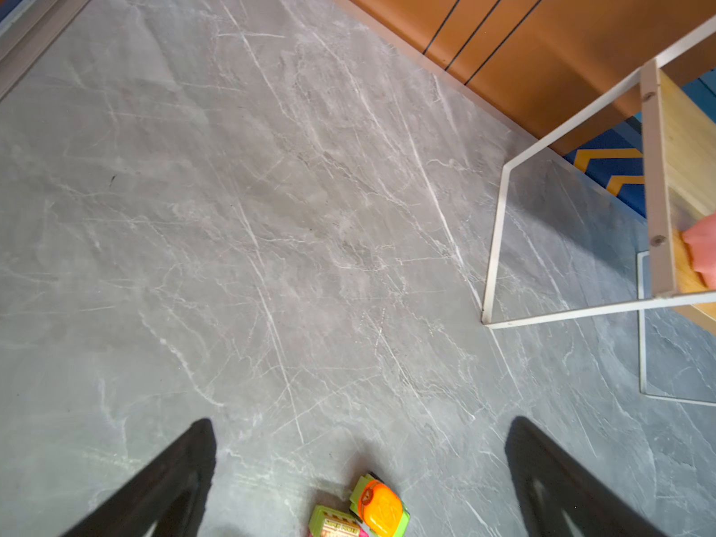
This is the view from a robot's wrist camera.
depth to the spot at pixel x=166, y=189 (millimeters) = 236
range to the spot at pixel x=343, y=167 (millimeters) = 300
camera-to-spot at pixel x=327, y=415 distance (millimeters) = 247
sensor-to-spot at pixel x=500, y=98 distance (millimeters) = 429
estimated depth of the spot at pixel x=218, y=417 (millimeters) = 219
